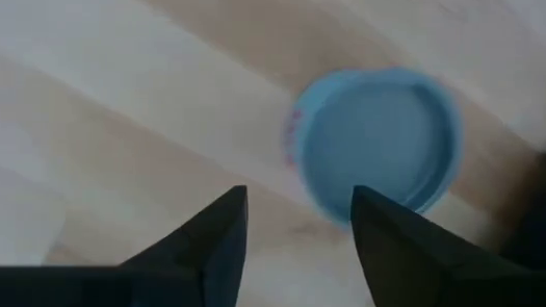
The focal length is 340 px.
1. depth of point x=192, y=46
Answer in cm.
The depth is 13.4 cm.
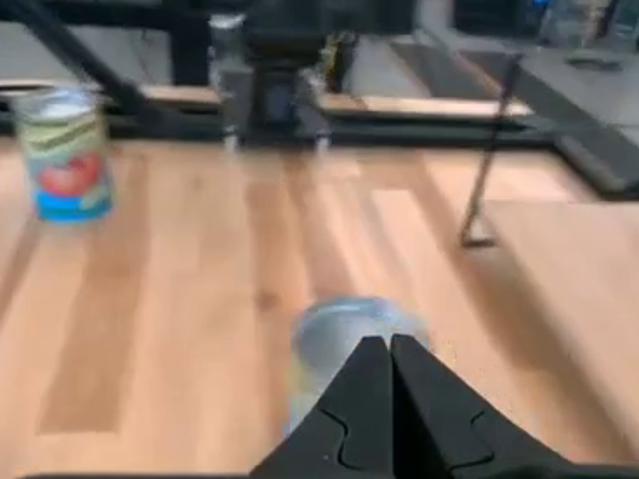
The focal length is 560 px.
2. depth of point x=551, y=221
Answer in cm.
The depth is 50.2 cm.
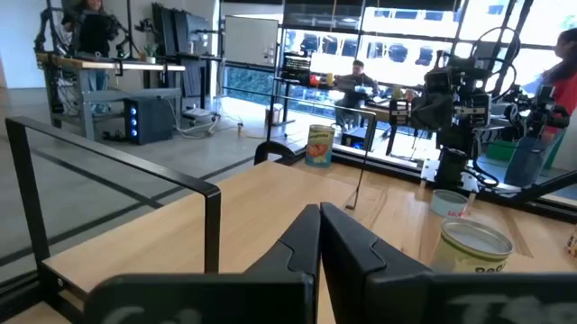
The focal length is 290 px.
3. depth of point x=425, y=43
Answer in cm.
The depth is 344.1 cm.
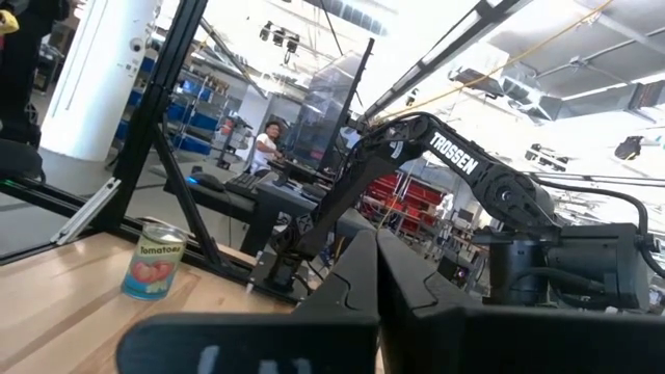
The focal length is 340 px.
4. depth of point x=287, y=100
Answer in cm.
The depth is 504.1 cm.
